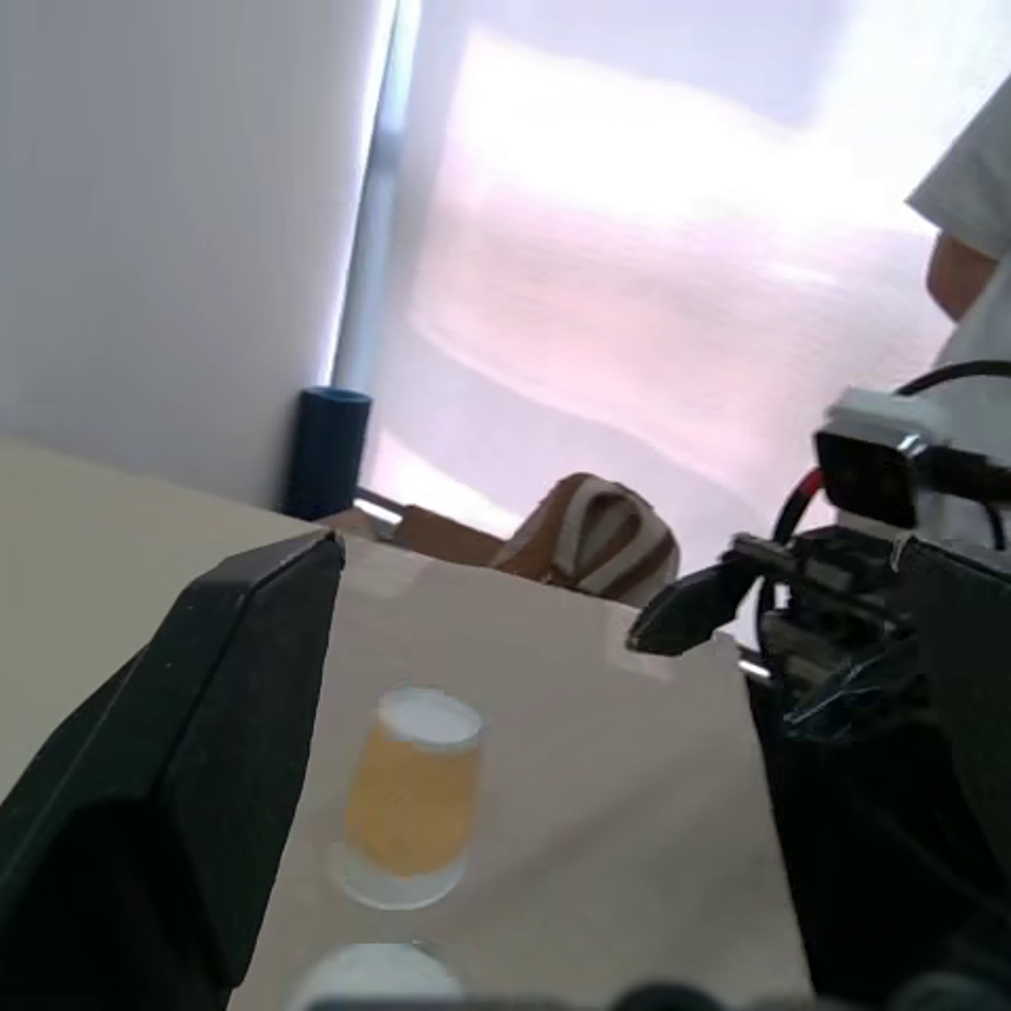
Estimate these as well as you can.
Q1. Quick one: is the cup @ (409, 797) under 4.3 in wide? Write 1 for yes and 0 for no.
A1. 1

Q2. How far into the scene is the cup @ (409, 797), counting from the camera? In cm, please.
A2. 37.6 cm

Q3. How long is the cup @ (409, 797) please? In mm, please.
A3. 100 mm

